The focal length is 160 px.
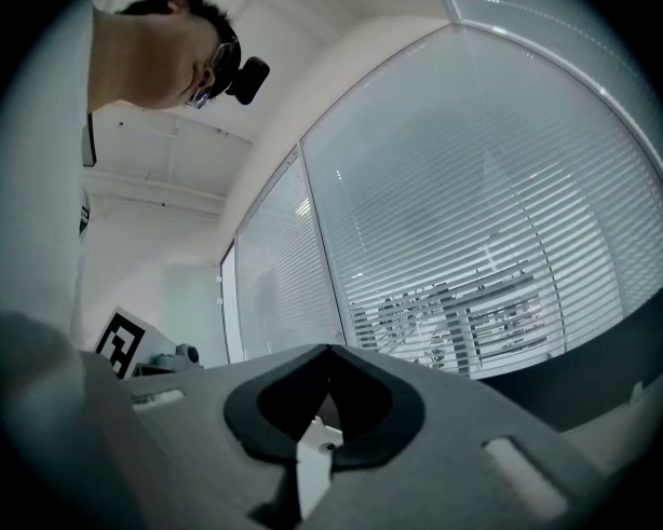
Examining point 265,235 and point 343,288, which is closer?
point 343,288

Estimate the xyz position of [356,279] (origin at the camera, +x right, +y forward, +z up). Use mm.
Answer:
(88, 560, -49)

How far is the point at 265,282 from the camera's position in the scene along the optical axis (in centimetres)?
103.1

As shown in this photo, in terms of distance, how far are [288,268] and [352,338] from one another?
0.49 m

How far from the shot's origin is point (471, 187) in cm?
32.5

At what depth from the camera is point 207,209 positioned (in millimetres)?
2302

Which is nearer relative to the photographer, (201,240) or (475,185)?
(475,185)

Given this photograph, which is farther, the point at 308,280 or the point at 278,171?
the point at 278,171

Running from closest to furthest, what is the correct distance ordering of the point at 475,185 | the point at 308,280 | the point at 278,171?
the point at 475,185
the point at 308,280
the point at 278,171

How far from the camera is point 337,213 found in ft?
2.12

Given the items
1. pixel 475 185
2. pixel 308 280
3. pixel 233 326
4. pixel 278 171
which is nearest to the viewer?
pixel 475 185

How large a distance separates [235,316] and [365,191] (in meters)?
1.74

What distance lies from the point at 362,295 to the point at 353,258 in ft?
0.44

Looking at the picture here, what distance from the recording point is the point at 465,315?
1.067 feet

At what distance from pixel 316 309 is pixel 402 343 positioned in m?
0.37

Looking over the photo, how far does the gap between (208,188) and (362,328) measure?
3034 mm

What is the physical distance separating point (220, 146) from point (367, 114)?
224.5 centimetres

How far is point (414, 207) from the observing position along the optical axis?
0.44 meters

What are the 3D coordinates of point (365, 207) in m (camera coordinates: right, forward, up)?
(0.121, 0.555, 0.204)

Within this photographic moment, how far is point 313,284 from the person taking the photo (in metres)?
0.71

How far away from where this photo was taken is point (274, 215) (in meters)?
1.02

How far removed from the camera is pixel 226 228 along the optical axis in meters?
1.98

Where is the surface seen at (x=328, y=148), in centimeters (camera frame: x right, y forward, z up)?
(-1.3, 71.7, 59.0)
